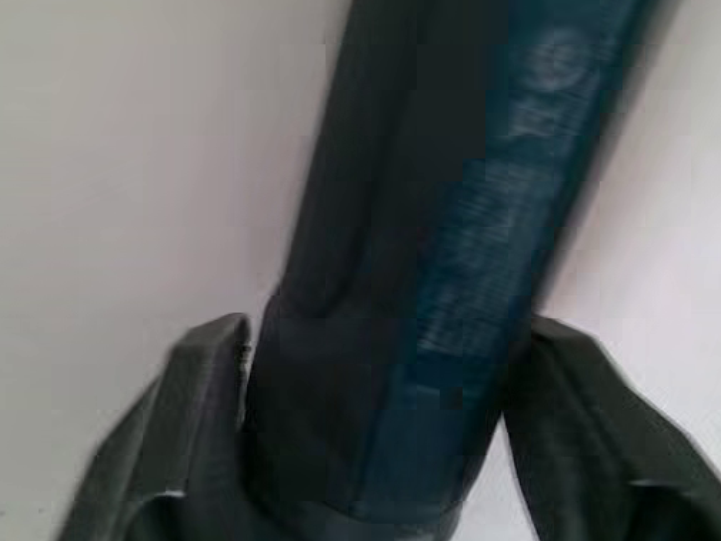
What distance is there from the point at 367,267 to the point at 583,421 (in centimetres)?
3.2

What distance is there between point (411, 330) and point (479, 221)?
1.5cm

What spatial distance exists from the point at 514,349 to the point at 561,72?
0.03 meters

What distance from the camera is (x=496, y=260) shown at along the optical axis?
0.211 ft

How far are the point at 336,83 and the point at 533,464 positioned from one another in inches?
2.36

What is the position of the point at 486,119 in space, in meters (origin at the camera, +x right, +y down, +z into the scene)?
(0.013, -0.016, 0.060)

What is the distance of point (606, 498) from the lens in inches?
2.48

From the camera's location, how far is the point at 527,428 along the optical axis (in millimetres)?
81

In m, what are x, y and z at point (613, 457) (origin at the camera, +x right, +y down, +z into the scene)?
(0.028, 0.021, 0.062)

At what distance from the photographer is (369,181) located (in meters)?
0.07

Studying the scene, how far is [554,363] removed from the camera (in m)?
0.08

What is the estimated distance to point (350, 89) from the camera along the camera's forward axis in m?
0.07

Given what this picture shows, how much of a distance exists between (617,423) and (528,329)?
16 millimetres

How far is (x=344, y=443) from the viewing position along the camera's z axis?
2.88 inches

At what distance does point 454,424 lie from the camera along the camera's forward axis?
73 millimetres

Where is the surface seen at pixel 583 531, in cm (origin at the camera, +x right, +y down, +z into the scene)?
(2.7, 3.2, 6.7)

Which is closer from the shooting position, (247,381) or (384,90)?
(384,90)

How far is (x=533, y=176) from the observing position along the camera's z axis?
6.2 centimetres

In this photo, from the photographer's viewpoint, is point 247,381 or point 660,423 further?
point 247,381

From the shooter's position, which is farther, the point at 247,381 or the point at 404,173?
the point at 247,381
